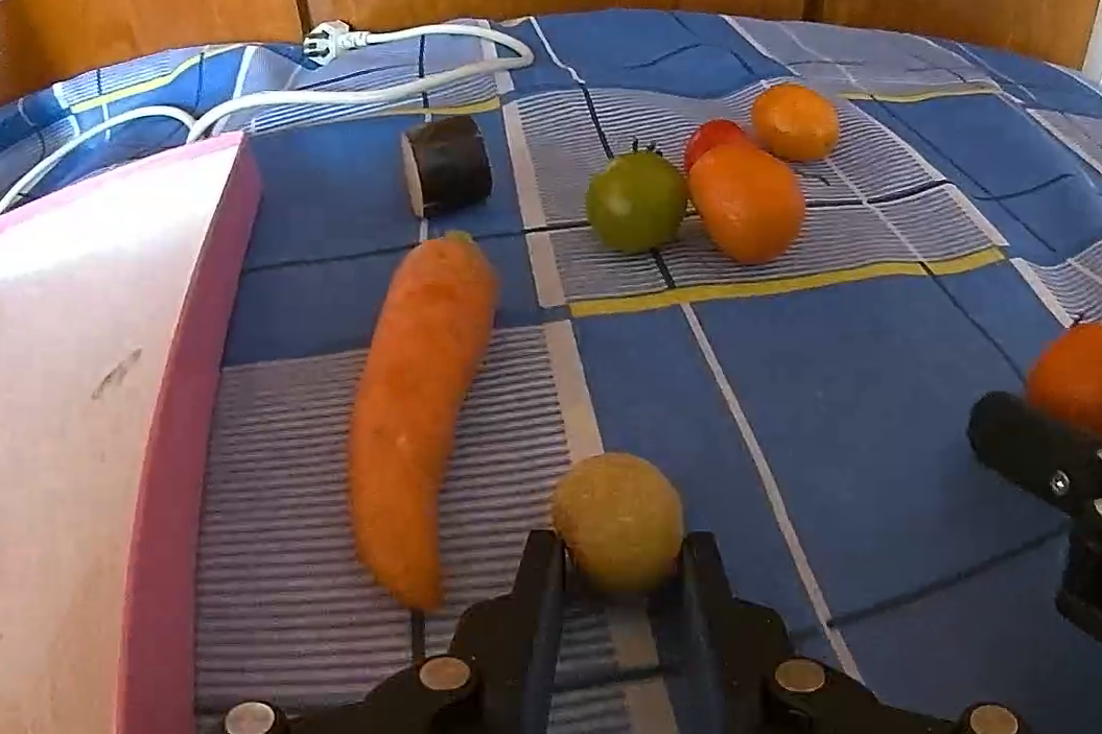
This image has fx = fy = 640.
[request] I'm curious how wide the yellow-green fruit is. [centimeters]
[reply] 2 centimeters
[request] Which is at less depth: the long orange carrot or the yellow-green fruit?
[reply] the yellow-green fruit
